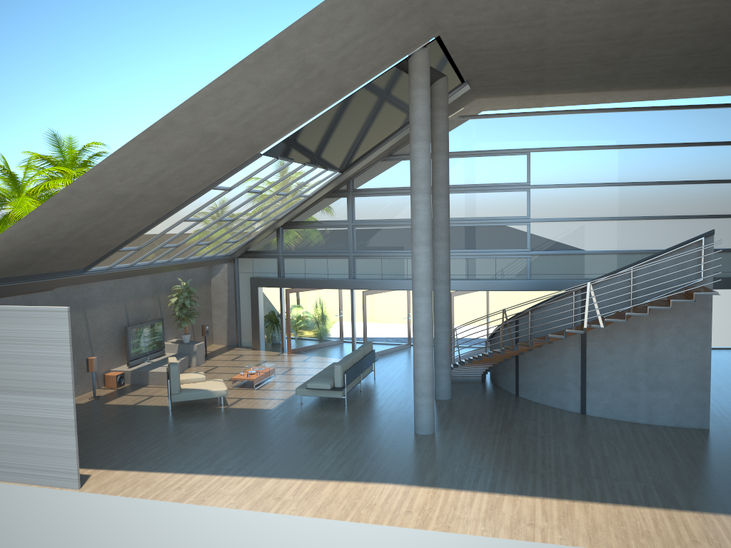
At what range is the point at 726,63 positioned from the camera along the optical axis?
44.3 ft

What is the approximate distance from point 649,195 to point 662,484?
9.44m

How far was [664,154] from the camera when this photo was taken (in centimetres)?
1644

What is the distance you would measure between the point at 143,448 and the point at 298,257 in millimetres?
8895

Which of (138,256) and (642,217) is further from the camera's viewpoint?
(642,217)

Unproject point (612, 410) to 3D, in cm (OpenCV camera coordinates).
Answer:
(477, 264, 1221)

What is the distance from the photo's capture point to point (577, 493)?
29.5 feet

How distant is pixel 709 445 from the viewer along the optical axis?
10.7 m

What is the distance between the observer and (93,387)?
14.5m

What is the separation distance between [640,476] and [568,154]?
955 cm

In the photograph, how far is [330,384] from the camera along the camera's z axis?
1327cm

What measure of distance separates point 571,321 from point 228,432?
7.04 m

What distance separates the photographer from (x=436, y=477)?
380 inches

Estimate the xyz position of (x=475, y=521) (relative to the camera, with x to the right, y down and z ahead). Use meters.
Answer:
(1.43, 3.21, 8.22)

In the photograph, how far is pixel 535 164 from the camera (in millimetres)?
16852

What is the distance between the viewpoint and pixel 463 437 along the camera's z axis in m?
11.4

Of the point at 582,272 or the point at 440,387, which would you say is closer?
the point at 440,387

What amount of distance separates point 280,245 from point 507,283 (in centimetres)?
691

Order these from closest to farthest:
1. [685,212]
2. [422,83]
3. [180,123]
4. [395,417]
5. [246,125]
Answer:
[180,123] → [246,125] → [422,83] → [395,417] → [685,212]

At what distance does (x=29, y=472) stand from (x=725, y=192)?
1672 centimetres

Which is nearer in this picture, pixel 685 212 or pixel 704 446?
pixel 704 446

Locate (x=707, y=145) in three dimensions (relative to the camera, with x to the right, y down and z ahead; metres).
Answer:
(8.79, -3.31, 16.25)

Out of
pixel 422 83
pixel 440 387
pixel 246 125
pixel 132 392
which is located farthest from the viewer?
pixel 132 392
